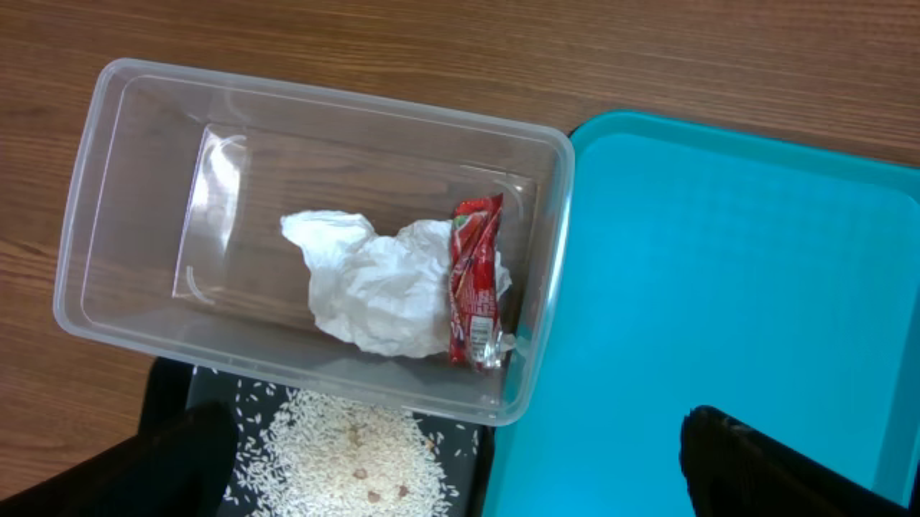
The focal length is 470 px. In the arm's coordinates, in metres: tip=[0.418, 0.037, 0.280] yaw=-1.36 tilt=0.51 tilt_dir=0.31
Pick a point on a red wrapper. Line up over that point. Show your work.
Red wrapper: at (477, 214)
Spot straight below the gripper: (477, 321)
Error right in the picture ≈ 0.000 m
Error up in the picture ≈ 0.080 m
Picture right, in the arm's axes = (cos(yaw), sin(yaw)) = (cos(-1.36), sin(-1.36)) = (0.209, -0.978)
Picture up, in the arm's axes = (-sin(yaw), cos(yaw)) = (0.978, 0.209)
Move = error right · picture right + error up · picture up = 0.000 · (0.209, -0.978) + 0.080 · (0.978, 0.209) = (0.078, 0.017) m
Target = tip + move = (0.418, 0.037) + (0.078, 0.017) = (0.496, 0.054) m
Length of the move = √(0.078² + 0.017²) = 0.080 m
Lined up already (within 0.02 m)? 0.080 ≥ 0.02, so no
